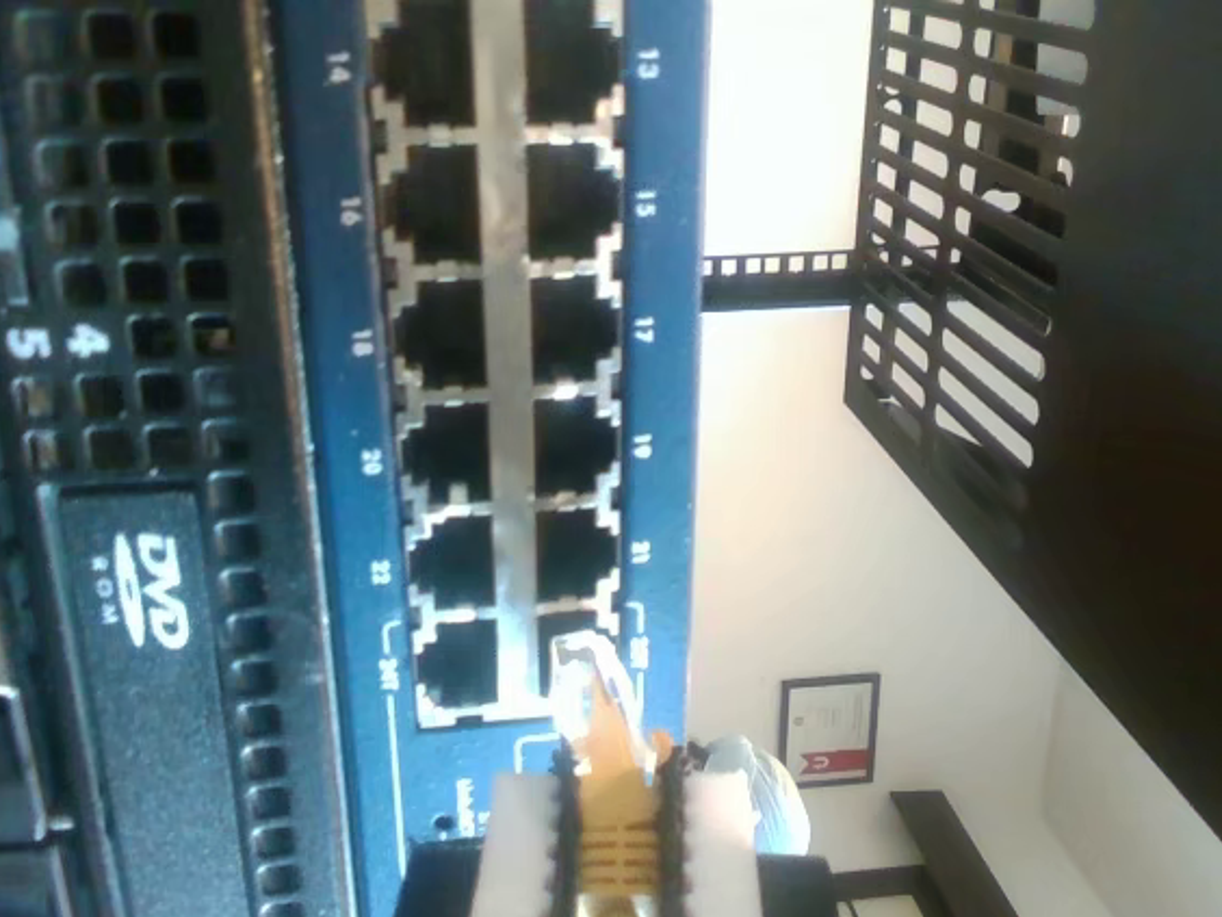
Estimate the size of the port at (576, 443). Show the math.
Real size ≈ 1.1 cm
Opposite edges: (576, 399), (576, 491)
Size in pixels = 491 - 399 = 92 px
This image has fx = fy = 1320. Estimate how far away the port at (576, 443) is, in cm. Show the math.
Distance from the camera = focal length × real size / size in pixels = 1320 × 1.1 / 92 = 15.8 cm
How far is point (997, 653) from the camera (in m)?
4.61
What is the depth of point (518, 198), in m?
0.14
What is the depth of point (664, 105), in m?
0.14
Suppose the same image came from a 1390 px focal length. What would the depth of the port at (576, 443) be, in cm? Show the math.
Distance from the camera = focal length × real size / size in pixels = 1390 × 1.1 / 92 = 16.6 cm
